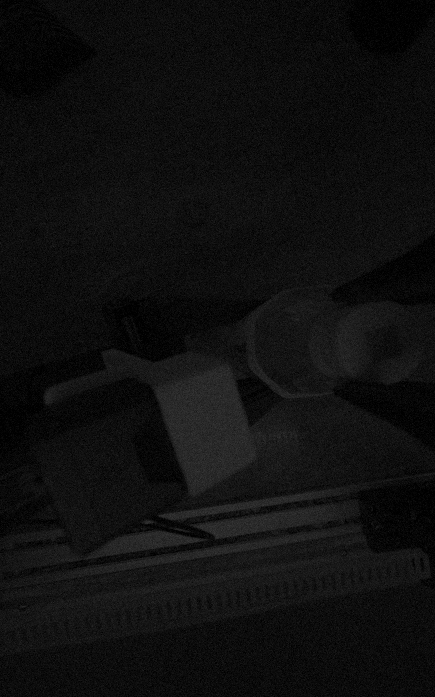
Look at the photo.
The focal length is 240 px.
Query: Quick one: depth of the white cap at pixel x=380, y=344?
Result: approximately 82 mm
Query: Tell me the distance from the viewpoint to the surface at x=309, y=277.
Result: approximately 300 mm
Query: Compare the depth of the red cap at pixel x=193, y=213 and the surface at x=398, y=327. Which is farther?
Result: the red cap at pixel x=193, y=213
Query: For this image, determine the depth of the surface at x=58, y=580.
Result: approximately 280 mm
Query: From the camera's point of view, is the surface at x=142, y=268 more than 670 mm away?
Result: no
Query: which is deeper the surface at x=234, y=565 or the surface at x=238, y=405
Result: the surface at x=234, y=565
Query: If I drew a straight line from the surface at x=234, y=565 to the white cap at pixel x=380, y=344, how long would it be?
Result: approximately 334 mm
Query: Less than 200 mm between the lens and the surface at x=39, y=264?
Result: no
